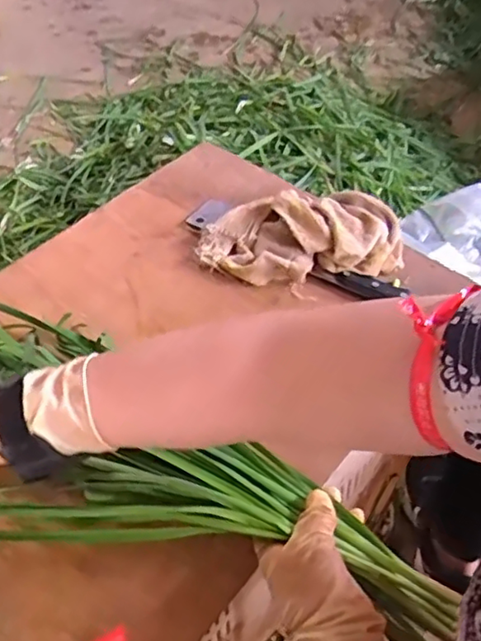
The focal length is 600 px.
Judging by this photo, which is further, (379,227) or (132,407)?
(379,227)

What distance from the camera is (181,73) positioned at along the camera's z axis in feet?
6.352

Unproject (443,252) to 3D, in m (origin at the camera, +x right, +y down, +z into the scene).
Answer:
(0.322, -0.108, 0.991)

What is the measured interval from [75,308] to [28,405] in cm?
25.6

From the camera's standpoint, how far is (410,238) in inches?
41.85

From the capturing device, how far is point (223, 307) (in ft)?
2.126

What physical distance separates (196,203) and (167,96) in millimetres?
1140

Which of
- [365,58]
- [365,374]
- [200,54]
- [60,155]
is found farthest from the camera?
[365,58]

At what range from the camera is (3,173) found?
4.696 feet

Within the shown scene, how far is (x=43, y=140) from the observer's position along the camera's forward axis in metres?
1.552

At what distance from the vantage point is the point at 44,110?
1.667m

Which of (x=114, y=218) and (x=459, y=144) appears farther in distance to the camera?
(x=459, y=144)

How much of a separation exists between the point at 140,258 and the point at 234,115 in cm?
82.3

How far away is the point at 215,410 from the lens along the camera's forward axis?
1.198ft

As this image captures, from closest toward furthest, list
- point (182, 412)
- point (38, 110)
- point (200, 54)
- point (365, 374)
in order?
point (365, 374) < point (182, 412) < point (38, 110) < point (200, 54)

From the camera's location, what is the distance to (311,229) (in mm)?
678

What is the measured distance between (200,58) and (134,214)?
5.028 ft

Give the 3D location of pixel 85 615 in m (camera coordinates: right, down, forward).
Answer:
(-0.112, 0.213, 0.418)

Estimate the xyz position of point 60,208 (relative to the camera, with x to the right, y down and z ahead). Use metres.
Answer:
(-0.370, -0.230, 1.239)

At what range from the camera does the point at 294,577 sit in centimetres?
38.3

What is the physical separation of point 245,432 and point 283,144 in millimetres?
1036

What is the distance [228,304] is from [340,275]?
0.131 metres
